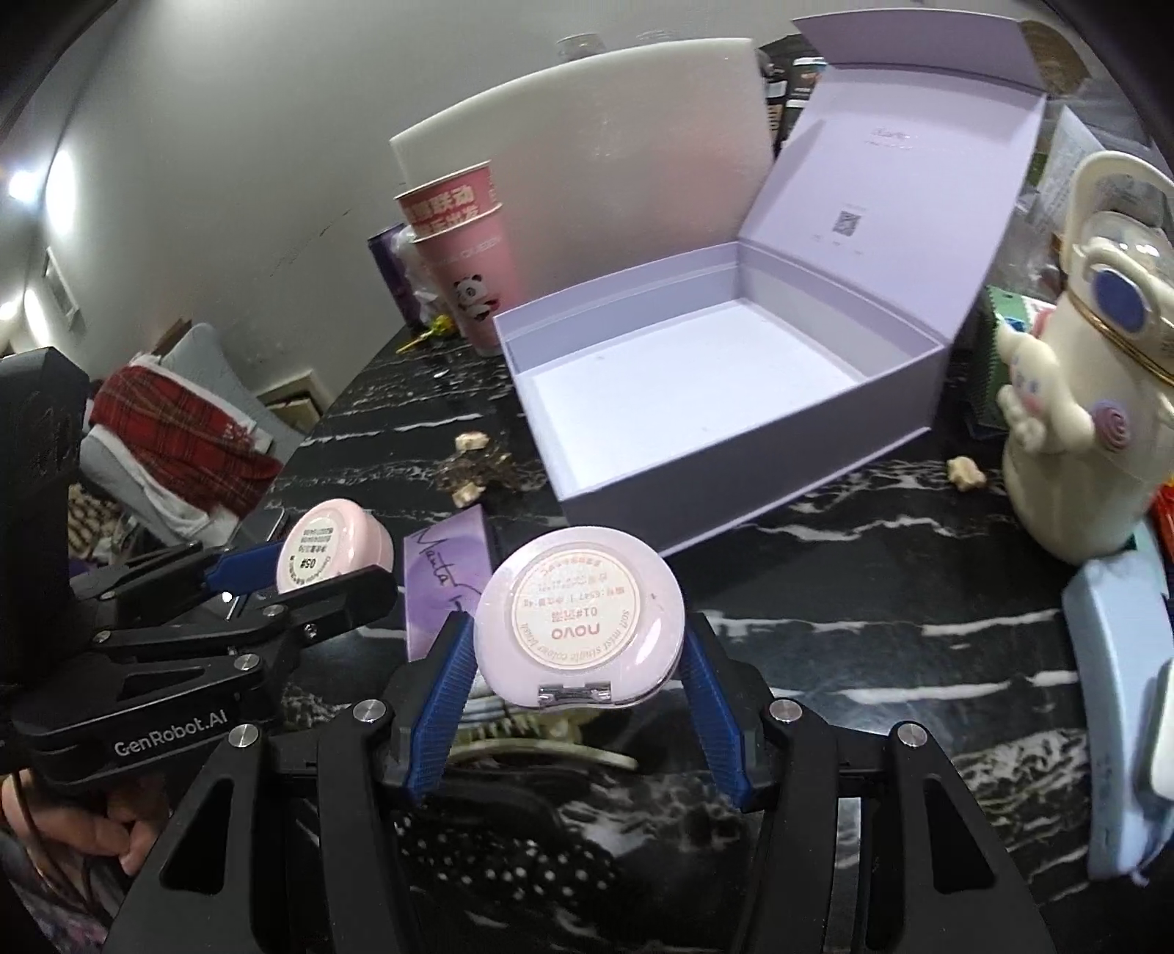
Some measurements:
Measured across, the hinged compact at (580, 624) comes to 5.6 cm.
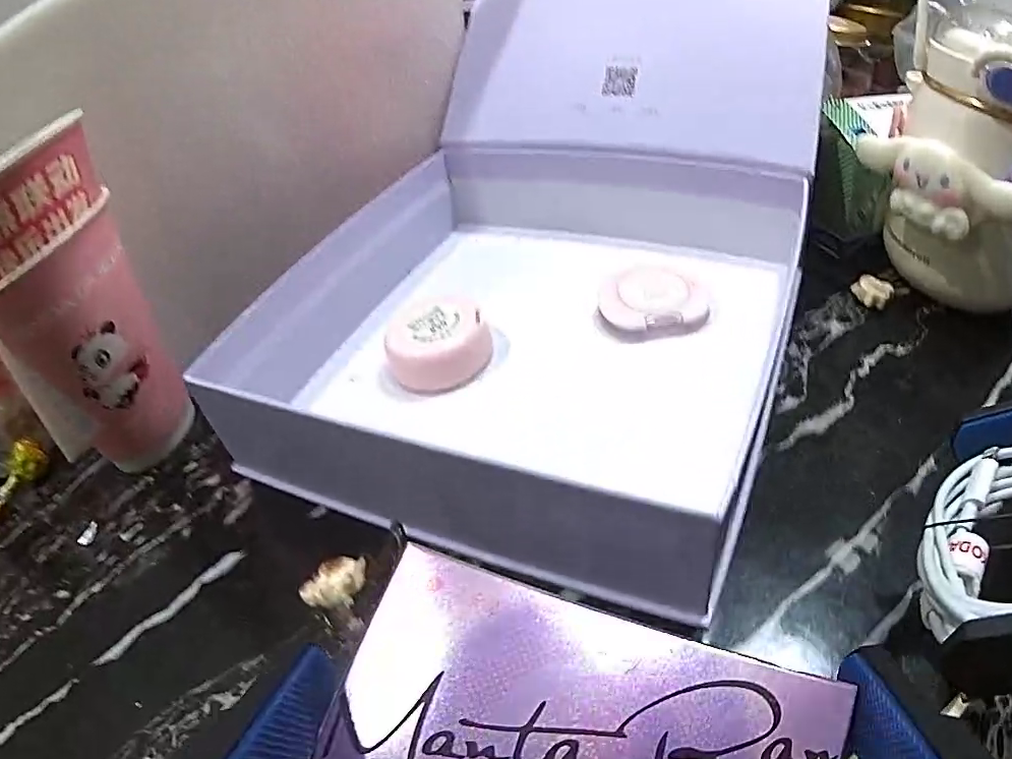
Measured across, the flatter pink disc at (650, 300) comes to 5.5 cm.
